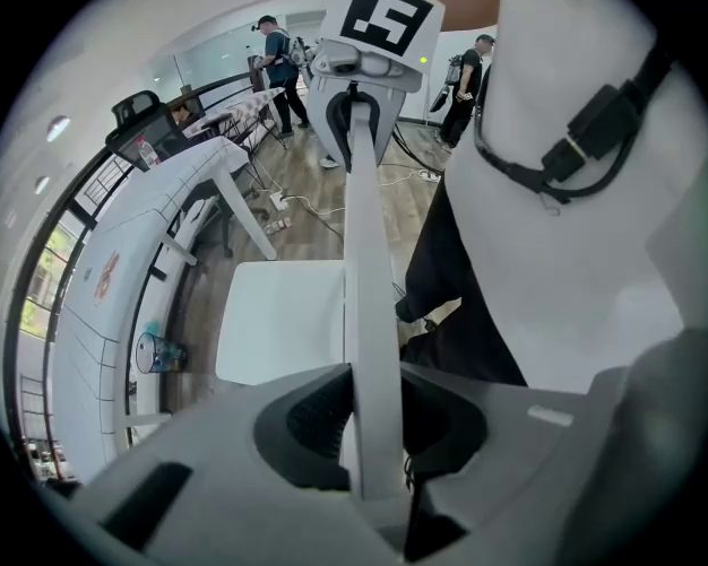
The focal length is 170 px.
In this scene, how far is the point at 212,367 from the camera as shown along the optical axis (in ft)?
2.541

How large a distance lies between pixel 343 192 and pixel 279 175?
73.2 cm

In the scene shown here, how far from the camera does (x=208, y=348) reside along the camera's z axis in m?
0.819

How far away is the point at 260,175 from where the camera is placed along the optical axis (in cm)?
147.9

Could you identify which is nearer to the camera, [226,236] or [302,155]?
[226,236]

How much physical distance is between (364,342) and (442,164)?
2.339 metres

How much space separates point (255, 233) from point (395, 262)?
32.85 inches

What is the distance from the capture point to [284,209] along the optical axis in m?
1.257

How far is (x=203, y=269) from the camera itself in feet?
3.406

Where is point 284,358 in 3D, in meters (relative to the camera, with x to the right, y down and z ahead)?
(-0.185, 0.201, 0.416)

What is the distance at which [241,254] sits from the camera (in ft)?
3.559

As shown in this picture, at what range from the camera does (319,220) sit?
120.5cm

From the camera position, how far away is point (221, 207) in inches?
40.66

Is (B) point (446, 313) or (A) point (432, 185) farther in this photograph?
(A) point (432, 185)

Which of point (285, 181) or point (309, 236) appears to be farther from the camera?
point (285, 181)

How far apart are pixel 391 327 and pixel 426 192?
1.674 metres

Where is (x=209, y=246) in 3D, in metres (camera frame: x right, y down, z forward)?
(-1.148, -0.287, 1.120)

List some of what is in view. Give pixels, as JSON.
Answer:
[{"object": "seat", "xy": [282, 324]}]
